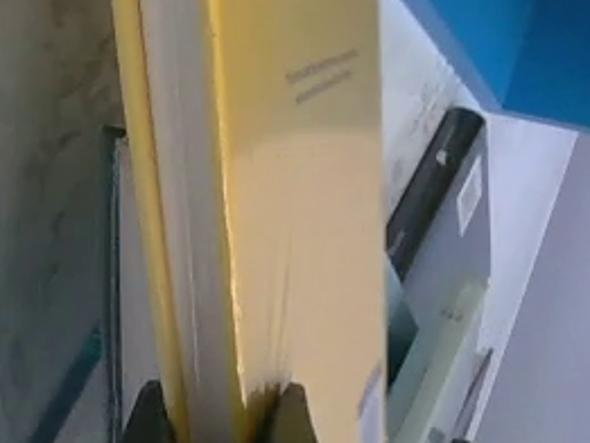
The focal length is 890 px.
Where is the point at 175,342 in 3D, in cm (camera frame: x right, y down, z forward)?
(-1.5, 1.5, 10.8)

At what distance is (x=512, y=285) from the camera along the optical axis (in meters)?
0.764

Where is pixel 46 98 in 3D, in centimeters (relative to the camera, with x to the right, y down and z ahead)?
(-5.8, -2.8, 20.6)

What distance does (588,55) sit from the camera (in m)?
0.506

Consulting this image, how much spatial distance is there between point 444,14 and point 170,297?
0.314m

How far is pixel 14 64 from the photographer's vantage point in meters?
0.194

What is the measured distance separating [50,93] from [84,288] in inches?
2.21

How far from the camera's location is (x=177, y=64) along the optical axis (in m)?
0.101

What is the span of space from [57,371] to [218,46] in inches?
6.15

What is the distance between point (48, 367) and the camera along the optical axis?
231mm

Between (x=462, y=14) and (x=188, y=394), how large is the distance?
1.103 feet

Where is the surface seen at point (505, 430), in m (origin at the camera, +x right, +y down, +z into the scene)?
(0.199, 0.200, 0.844)

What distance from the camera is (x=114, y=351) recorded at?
0.248 m

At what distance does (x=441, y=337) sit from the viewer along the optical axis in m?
0.349

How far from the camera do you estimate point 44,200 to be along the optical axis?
21.3cm

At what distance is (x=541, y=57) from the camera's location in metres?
0.515

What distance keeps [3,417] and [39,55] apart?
0.298 ft
